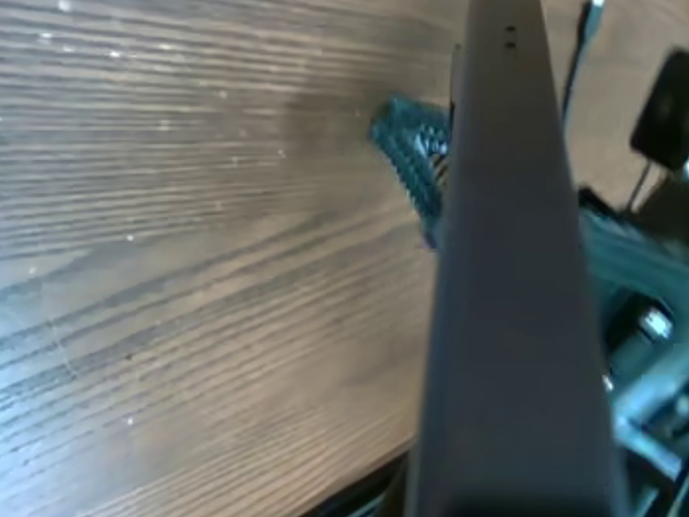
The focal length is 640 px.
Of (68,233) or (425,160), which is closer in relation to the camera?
(68,233)

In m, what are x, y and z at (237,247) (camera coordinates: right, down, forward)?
(-0.043, -0.005, 0.280)

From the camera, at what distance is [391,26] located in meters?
0.28

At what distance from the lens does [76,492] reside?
0.28m

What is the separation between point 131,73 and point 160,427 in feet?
0.50

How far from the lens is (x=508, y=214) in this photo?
67 millimetres

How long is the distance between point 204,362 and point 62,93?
0.427 ft

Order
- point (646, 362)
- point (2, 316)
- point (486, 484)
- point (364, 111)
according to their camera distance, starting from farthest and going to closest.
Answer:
point (364, 111) > point (2, 316) > point (646, 362) > point (486, 484)

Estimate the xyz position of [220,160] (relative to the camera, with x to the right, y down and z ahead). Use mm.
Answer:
(-46, -37, 256)

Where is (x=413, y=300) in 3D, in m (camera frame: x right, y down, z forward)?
(0.043, 0.026, 0.392)

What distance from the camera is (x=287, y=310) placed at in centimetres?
31.8

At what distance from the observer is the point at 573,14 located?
0.38 meters

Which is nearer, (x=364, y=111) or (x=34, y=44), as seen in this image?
(x=34, y=44)

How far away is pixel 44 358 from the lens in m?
0.24

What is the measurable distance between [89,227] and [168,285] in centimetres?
4.1

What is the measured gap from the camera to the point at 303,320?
0.33 meters

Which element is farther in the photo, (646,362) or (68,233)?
(68,233)

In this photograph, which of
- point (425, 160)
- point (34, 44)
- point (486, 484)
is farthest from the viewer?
point (425, 160)

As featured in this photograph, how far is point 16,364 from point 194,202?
0.264 ft

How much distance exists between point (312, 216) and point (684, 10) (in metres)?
0.40

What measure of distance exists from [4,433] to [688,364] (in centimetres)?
22.7

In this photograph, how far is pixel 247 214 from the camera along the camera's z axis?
0.905ft

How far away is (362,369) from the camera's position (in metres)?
0.38
